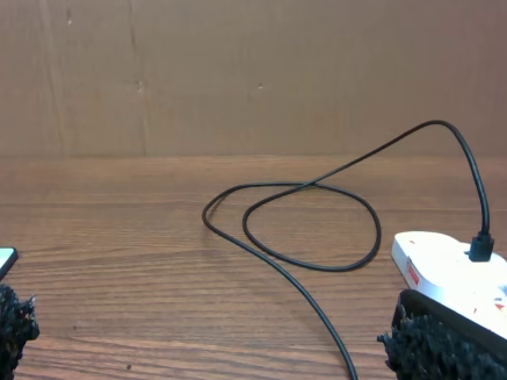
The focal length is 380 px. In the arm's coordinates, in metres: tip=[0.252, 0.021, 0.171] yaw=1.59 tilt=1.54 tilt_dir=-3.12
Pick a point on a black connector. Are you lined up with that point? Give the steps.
Black connector: pixel (483, 242)
Spot straight below the gripper: below the picture
Gap right in the picture ≈ 0.208 m
Gap up in the picture ≈ 0.171 m
Picture right, in the arm's axes = (cos(yaw), sin(yaw)) = (cos(1.59), sin(1.59)) = (-0.019, 1.000)
Picture up, in the arm's axes = (-sin(yaw), cos(yaw)) = (-1.000, -0.019)
Move = gap right × picture right + gap up × picture up = 0.208 × (-0.019, 1.000) + 0.171 × (-1.000, -0.019) = (-0.175, 0.205) m
Target = tip + move = (0.252, 0.021) + (-0.175, 0.205) = (0.077, 0.226) m
Distance to move = √((-0.175)² + 0.205²) = 0.270 m
Lined up (within 0.02 m)? 0.270 ≥ 0.02, so no
